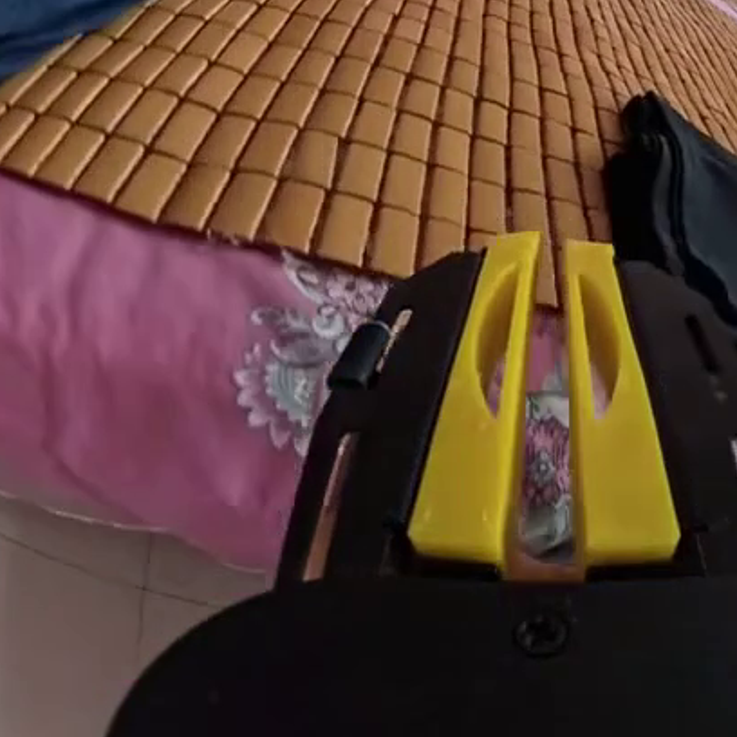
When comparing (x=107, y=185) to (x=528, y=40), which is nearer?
(x=107, y=185)

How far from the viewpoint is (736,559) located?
54 millimetres

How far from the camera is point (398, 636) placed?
0.058m

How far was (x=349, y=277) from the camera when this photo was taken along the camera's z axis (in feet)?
0.861

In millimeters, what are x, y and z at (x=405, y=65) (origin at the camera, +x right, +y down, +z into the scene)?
(16, -226, 346)

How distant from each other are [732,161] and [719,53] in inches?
19.82

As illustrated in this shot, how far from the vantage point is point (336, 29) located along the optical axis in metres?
0.352

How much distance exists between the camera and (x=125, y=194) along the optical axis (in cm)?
25.8

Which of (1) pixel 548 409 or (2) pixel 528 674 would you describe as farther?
(1) pixel 548 409

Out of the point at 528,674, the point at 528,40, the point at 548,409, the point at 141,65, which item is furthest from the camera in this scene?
the point at 528,40

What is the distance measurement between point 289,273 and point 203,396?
0.072 m

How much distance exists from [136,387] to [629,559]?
219 millimetres

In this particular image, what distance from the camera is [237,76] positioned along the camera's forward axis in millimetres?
311

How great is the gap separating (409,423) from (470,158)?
28.5cm

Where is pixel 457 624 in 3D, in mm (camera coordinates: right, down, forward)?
(8, 30, 57)

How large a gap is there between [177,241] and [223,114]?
3.86 inches

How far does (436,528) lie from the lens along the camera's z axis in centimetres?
7.1

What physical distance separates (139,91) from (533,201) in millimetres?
267

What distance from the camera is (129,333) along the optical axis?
0.234 m

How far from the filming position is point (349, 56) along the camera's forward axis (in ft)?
1.107

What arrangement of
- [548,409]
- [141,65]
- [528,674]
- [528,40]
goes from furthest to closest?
[528,40]
[141,65]
[548,409]
[528,674]

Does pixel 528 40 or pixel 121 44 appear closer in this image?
pixel 121 44

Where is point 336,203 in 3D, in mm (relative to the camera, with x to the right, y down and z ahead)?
(-20, -88, 274)
